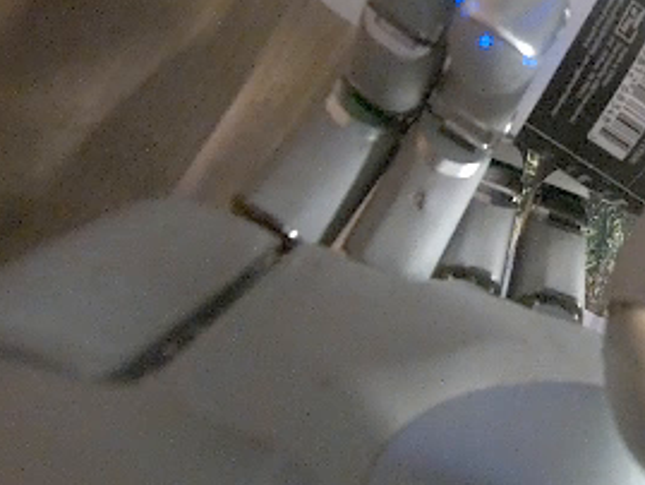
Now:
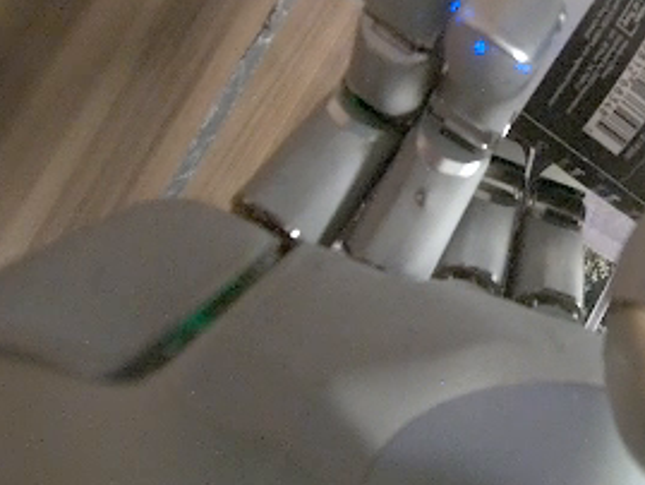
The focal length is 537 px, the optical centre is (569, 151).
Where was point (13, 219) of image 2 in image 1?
out of view
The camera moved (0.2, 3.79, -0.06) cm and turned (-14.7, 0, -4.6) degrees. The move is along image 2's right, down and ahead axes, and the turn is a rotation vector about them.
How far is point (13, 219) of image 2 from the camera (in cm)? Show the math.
Match in image 1: out of view, so can't triangulate
Depth ≈ 15.3 cm
